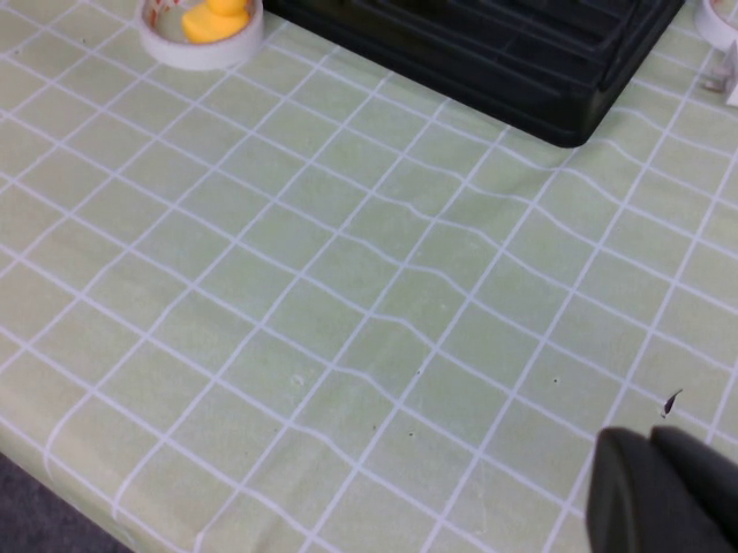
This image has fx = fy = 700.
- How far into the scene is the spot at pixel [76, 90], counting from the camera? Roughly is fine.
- About 49 centimetres
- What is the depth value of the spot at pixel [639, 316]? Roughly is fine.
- About 41 centimetres
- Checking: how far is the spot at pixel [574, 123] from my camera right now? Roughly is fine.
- About 47 centimetres
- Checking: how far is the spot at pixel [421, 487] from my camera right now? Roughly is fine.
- About 35 centimetres
